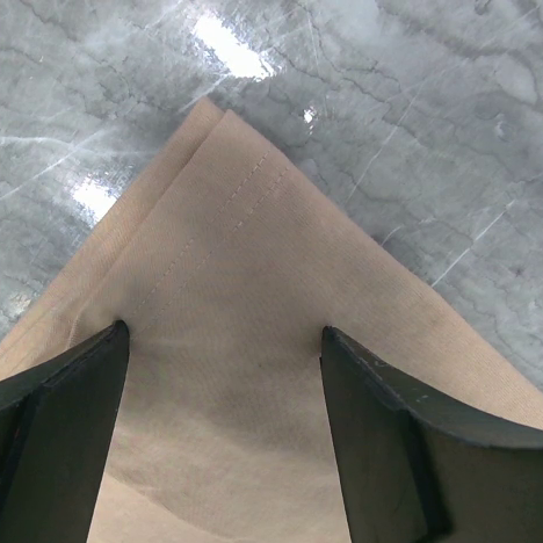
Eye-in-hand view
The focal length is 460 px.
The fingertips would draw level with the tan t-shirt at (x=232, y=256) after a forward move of 1.8 cm.
